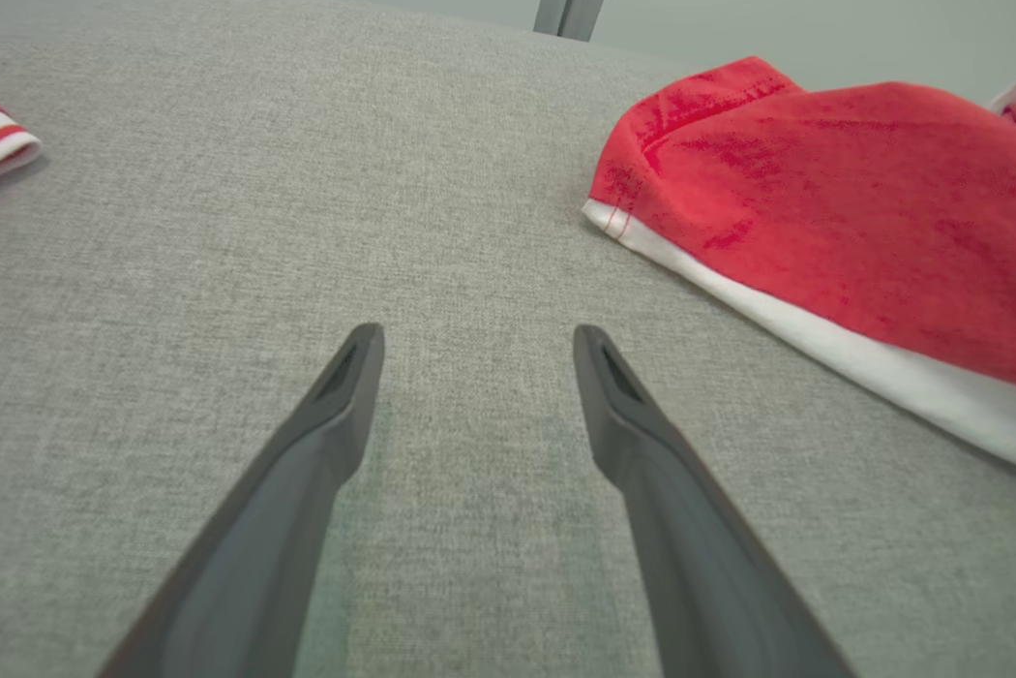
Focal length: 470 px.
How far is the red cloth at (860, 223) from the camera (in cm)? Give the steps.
Real size: about 7.7 cm
Opposite edges: (829, 319), (906, 84)
Size in pixels = sqrt((906 - 829)^2 + (319 - 84)^2) = 247 px
Depth = focal length * real size / size in pixels = 470 * 7.7 / 247 = 14.7 cm
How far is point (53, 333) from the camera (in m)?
0.118
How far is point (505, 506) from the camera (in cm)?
11.3
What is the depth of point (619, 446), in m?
0.078
